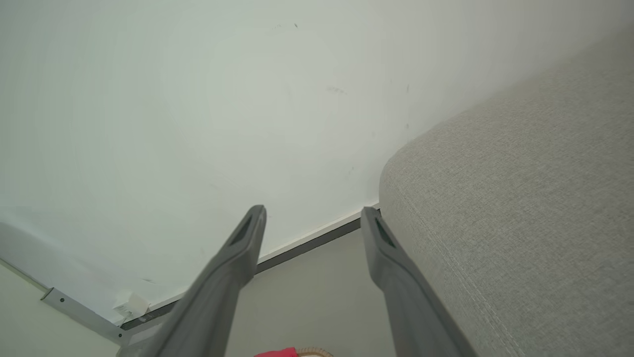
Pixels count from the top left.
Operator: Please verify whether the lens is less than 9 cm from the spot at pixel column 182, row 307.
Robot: Yep
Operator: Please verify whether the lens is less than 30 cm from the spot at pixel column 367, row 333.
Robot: Nope
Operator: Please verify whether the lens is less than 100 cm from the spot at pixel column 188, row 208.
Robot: Yep
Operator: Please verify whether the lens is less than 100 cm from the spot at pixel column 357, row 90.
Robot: Yep
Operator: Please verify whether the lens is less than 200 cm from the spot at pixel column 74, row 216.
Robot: Yep
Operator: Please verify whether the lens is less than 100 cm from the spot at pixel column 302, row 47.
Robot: Yep
